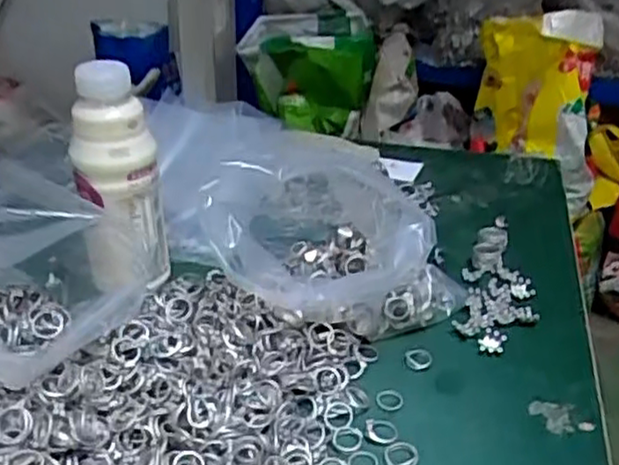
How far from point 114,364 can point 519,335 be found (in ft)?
1.07

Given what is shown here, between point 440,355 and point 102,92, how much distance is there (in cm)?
33.2

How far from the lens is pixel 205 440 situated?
454 mm

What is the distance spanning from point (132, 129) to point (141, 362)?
0.18 metres

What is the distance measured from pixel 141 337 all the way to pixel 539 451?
292 millimetres

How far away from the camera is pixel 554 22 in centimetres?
156.5

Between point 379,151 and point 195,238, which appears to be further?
point 379,151

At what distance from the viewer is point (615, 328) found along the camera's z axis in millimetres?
1764

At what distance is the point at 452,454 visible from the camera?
475 mm

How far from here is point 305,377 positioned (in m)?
0.51

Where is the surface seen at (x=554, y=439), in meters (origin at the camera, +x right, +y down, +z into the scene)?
(0.174, 0.147, 0.489)

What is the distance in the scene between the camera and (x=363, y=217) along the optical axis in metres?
0.78

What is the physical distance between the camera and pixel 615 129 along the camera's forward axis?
179.7cm

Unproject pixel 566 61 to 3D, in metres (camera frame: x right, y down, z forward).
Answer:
(0.576, -0.384, 1.570)

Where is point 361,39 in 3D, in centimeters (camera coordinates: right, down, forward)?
(13.8, -51.0, 188.2)

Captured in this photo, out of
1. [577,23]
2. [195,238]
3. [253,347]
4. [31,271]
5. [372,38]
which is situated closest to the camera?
[253,347]

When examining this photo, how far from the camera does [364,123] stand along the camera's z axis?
1720mm

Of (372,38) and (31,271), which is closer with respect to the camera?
(31,271)

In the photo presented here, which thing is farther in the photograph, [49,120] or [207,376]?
[49,120]

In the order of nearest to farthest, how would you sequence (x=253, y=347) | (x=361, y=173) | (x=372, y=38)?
(x=253, y=347) → (x=361, y=173) → (x=372, y=38)

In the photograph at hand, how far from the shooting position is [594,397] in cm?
51.0

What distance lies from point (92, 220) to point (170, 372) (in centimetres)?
12.2

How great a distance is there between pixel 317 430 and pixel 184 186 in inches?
16.53
